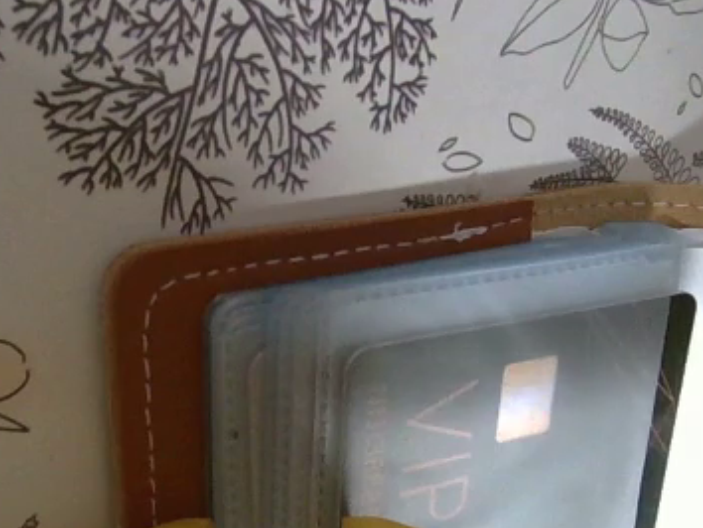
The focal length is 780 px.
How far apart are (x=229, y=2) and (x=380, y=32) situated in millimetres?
19

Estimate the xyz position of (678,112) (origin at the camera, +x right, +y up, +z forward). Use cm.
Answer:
(4.9, 2.3, 12.2)

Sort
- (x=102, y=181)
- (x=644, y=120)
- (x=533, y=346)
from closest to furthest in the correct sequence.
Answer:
(x=102, y=181), (x=533, y=346), (x=644, y=120)

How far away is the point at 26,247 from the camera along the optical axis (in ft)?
0.244

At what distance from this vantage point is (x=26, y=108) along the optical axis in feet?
0.231

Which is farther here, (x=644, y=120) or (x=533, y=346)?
(x=644, y=120)

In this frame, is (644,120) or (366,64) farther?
(644,120)

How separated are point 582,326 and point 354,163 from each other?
3.6cm

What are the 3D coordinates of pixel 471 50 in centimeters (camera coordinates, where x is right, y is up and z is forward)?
(1.4, 2.6, 9.7)

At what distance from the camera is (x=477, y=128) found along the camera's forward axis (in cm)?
10.1

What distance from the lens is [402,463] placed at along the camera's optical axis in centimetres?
9.4

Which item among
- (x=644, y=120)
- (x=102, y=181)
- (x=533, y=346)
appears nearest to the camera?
(x=102, y=181)

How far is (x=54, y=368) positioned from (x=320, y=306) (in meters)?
0.029

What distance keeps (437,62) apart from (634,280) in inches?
1.49

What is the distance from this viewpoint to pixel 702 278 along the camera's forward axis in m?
0.111

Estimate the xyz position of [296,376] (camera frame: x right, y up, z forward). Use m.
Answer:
(-0.006, -0.012, 0.085)

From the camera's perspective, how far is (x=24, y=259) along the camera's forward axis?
0.075 metres

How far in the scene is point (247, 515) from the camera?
90mm

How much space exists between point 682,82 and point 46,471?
0.104 meters

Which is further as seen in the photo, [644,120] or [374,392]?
[644,120]

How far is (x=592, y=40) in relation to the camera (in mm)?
108

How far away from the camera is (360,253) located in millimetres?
90
